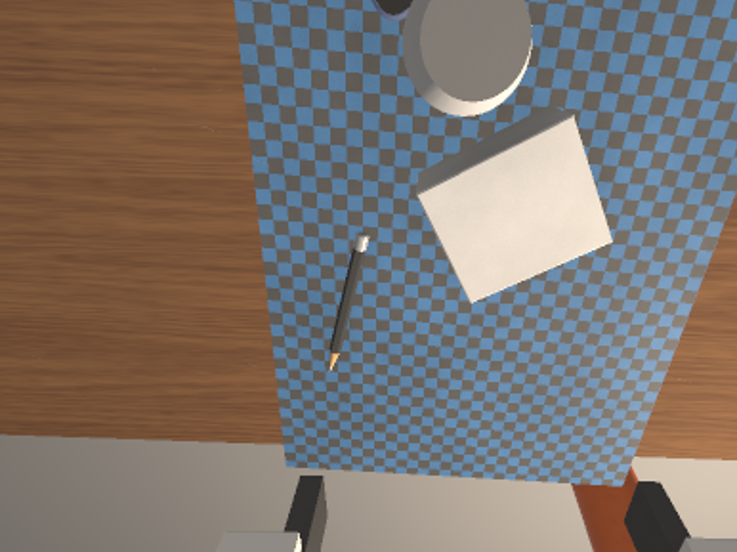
Out of the spot at (669,94) and the bottle at pixel (466,39), the one further from the camera is the spot at (669,94).
The camera sees the spot at (648,360) at a depth of 30.2 cm.
The distance separating the pencil at pixel (348,295) and the box at pixel (514,203) is roughly 12.3 cm.
Relative to the pencil at pixel (348,295), the spot at (256,386) is further back by 4.6 cm.
The distance between the camera and the spot at (298,243) comes out to 30.3 cm.
Seen from the camera, of the spot at (459,107) and the box at pixel (514,203) the further one is the box at pixel (514,203).
